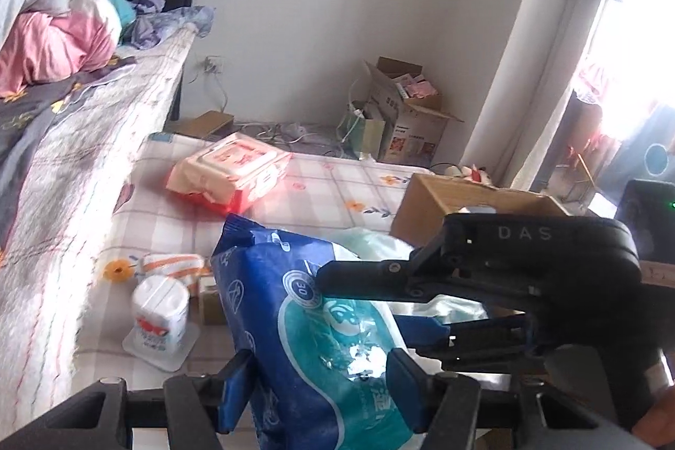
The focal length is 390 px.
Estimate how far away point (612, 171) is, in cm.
207.4
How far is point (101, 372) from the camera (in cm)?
30.4
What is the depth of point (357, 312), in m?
0.162
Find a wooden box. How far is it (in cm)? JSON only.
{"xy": [463, 201], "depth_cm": 54.7}
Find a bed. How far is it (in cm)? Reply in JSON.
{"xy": [4, 170], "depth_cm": 42.5}
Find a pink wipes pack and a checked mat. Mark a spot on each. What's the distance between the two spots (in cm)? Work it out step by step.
Pink wipes pack: pixel (229, 170), depth: about 51.6 cm
Checked mat: pixel (334, 181), depth: about 67.6 cm
Gap in the image plane: about 14.9 cm
Depth gap = 67.6 - 51.6 = 16.0 cm
Distance = sqrt(gap in the image plane^2 + depth gap^2) = sqrt(14.9^2 + 16.0^2) = 21.9 cm
